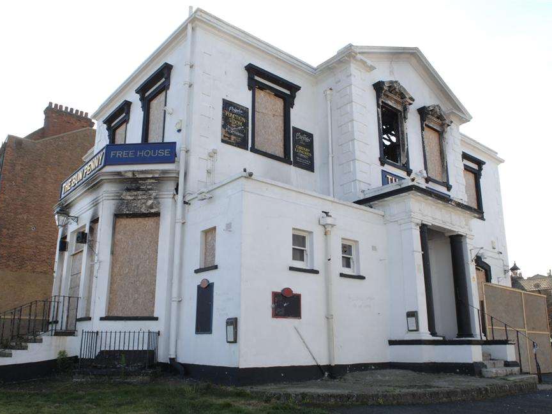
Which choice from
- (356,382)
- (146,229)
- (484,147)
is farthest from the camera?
(484,147)

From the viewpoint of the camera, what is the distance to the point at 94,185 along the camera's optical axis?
588 inches

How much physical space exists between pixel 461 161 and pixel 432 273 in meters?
6.34

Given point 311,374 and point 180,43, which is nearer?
point 311,374

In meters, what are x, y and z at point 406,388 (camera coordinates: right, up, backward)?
(2.69, -3.74, -10.60)

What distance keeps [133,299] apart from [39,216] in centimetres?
1642

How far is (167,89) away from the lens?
1637cm

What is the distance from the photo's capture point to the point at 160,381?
11682 mm

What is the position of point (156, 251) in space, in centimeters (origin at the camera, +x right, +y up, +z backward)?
(-331, -122, -1407)

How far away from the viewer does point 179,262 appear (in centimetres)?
1350

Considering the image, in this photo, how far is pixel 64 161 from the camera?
29143 mm

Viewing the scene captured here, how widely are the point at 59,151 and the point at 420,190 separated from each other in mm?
22103

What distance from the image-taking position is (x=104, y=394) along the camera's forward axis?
9995 mm

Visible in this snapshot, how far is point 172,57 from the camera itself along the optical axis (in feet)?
54.3

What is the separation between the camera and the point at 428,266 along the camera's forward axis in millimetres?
14892

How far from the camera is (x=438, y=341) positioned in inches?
541

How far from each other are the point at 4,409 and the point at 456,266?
1307 centimetres

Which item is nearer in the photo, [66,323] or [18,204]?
[66,323]

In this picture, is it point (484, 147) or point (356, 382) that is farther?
point (484, 147)

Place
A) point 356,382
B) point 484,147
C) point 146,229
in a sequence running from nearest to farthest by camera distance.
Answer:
point 356,382
point 146,229
point 484,147

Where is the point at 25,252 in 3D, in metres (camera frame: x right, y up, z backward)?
(-13.09, -2.40, -26.42)

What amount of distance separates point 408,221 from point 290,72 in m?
6.93

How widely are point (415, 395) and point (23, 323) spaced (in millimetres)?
12232
